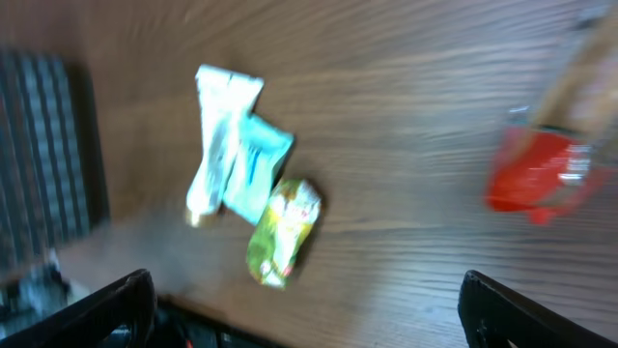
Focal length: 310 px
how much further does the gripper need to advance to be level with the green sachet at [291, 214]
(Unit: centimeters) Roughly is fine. I'd say 22 centimeters.
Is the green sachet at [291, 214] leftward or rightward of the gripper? That's left.
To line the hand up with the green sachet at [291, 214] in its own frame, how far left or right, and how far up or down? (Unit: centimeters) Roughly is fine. It's 2 centimeters to the left and 11 centimeters down.
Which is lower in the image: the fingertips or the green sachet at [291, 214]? In the image, the fingertips appear lower than the green sachet at [291, 214].
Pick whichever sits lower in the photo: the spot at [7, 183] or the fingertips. The fingertips are lower in the photo.
